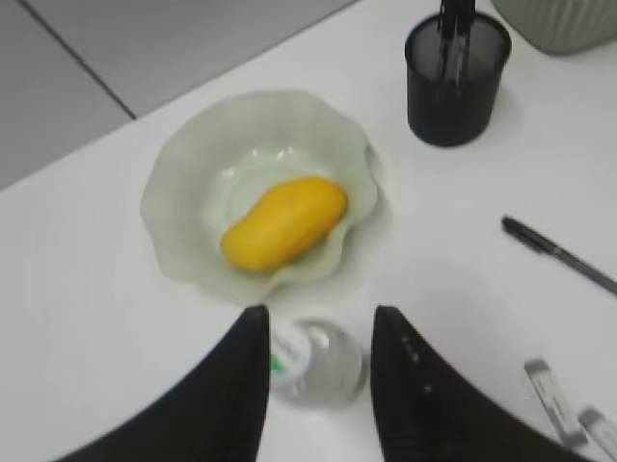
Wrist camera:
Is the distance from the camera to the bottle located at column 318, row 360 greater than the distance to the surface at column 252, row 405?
yes

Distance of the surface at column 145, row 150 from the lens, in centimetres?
approximately 53.1 centimetres

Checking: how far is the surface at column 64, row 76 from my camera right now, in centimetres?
approximately 46.6 centimetres

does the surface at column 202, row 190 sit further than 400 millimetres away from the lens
yes

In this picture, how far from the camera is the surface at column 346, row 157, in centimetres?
approximately 44.0 centimetres

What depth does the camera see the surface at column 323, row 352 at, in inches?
approximately 9.9 inches

